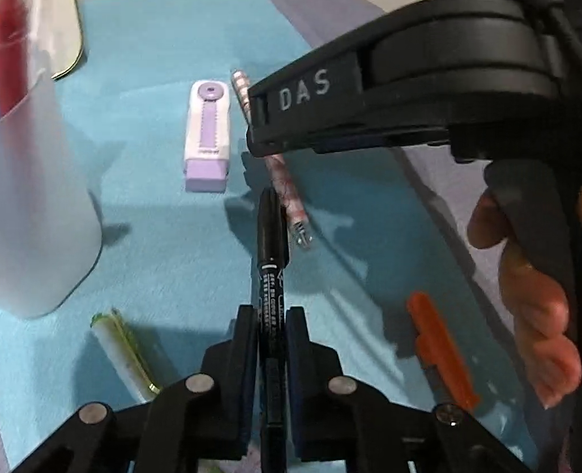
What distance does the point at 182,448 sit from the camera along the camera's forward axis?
0.058 meters

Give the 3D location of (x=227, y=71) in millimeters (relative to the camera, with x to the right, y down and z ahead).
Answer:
(-44, -115, 220)

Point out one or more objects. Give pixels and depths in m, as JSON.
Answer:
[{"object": "orange pen", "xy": [441, 353], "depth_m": 0.148}, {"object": "green highlighter", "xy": [127, 358], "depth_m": 0.115}, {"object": "black marker pen", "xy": [272, 256], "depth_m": 0.134}]

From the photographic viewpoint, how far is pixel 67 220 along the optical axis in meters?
0.104

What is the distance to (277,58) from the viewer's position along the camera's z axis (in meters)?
0.242

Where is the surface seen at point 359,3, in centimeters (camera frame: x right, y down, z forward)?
(9.0, -29.2, 36.1)

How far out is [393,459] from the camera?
5.5 cm

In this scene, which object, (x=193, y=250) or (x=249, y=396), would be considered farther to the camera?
(x=193, y=250)

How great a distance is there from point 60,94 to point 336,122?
20.3 cm

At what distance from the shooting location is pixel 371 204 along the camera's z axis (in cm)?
19.3

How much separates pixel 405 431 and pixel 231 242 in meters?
0.116

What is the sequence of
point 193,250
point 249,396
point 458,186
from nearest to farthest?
point 249,396 → point 193,250 → point 458,186

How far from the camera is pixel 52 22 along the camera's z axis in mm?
156

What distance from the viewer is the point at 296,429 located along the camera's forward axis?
0.071 metres

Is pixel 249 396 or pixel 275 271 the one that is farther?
pixel 275 271

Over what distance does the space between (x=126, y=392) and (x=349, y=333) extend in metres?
0.099

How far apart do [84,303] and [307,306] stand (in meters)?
0.099

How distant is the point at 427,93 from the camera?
5.3 cm
